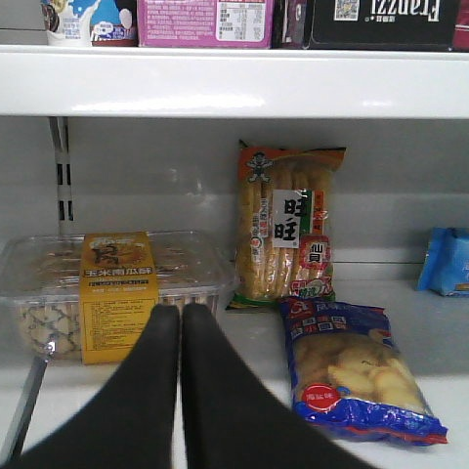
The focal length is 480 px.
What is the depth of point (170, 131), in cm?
61.4
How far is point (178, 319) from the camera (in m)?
0.107
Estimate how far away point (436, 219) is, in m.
0.678
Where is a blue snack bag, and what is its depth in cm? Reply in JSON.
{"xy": [458, 259], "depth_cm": 61.2}
